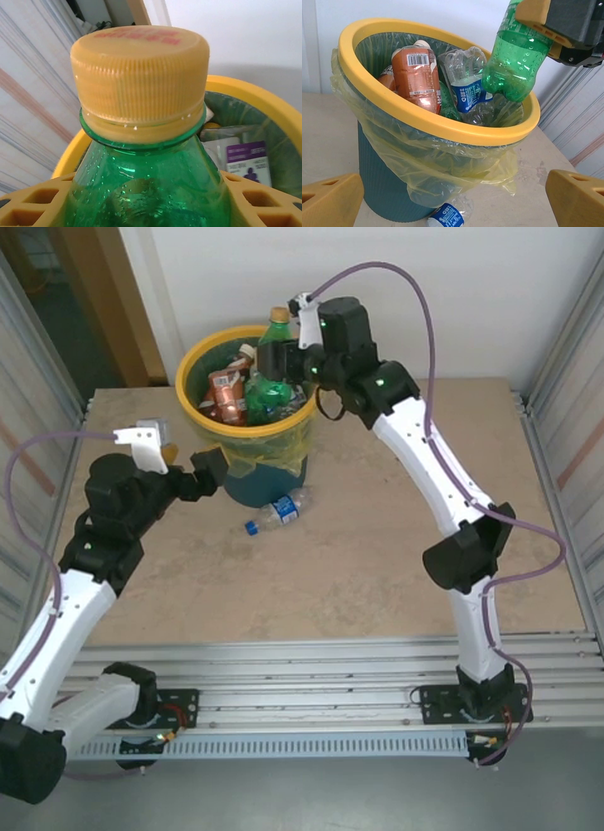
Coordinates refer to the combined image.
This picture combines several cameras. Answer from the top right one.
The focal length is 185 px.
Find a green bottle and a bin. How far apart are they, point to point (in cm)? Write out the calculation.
Green bottle: pixel (514, 62), depth ≈ 20.3 cm
Bin: pixel (444, 130), depth ≈ 15.1 cm
Offset across the image ≈ 10.3 cm
Depth offset = 20.3 - 15.1 = 5.2 cm
Distance = √(offset across the image² + depth offset²) = √(10.3² + 5.2²) = 11.5 cm
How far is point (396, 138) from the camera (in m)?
0.170
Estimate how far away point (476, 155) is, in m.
0.173
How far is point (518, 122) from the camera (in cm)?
24.2
